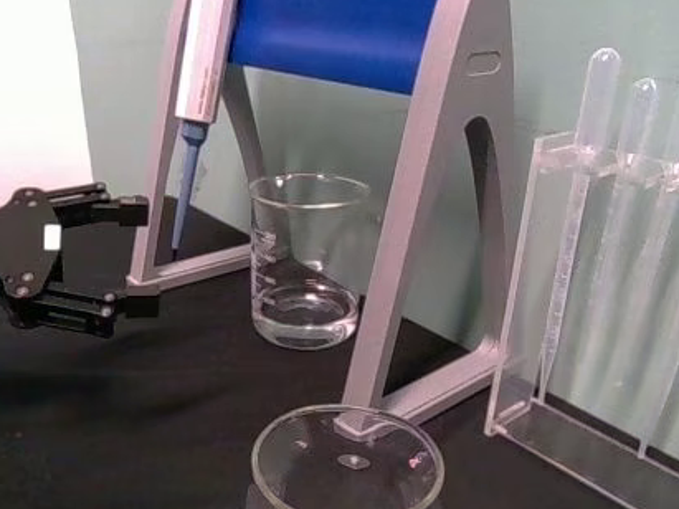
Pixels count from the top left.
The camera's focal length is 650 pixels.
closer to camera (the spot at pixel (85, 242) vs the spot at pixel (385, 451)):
the spot at pixel (385, 451)
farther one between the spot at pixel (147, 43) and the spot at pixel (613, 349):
the spot at pixel (147, 43)
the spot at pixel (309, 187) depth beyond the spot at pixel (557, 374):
3.3 inches
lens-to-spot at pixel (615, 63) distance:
12.6 inches
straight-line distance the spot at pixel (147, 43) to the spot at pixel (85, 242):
10.9 inches
